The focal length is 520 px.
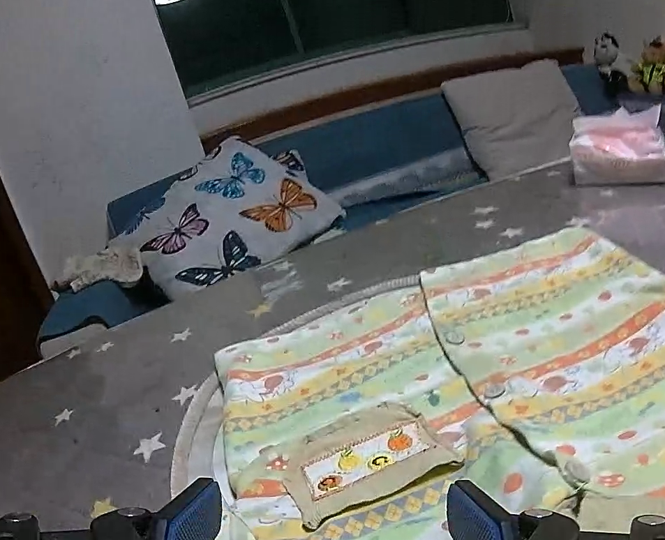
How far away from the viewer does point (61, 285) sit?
139.0 cm

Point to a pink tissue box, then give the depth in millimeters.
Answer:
(622,149), 537 millimeters

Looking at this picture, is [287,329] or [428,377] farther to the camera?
[287,329]

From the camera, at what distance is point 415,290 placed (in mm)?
433

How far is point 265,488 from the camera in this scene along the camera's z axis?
25.1 cm

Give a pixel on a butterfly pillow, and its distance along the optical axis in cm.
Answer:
(234, 215), 156.5 cm

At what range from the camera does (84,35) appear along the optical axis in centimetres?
168.8

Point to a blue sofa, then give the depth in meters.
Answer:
(367, 153), 1.956 meters

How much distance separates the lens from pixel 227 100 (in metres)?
2.335

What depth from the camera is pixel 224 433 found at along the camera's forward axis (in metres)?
0.309

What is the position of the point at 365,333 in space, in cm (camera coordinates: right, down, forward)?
(2.5, 4.8, 38.8)

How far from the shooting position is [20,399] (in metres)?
0.474

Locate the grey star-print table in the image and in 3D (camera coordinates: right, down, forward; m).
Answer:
(53, 404), at (-0.268, 0.118, 0.434)

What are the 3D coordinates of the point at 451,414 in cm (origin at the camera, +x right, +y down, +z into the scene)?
(6.5, 7.8, 27.0)

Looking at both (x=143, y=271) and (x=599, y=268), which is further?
(x=143, y=271)

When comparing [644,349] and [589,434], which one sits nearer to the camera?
[589,434]

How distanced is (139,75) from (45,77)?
37.3 cm

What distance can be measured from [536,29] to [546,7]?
7.35 inches

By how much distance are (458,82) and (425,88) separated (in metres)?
0.406

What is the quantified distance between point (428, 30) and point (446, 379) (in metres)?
2.908

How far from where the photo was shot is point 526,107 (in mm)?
1943
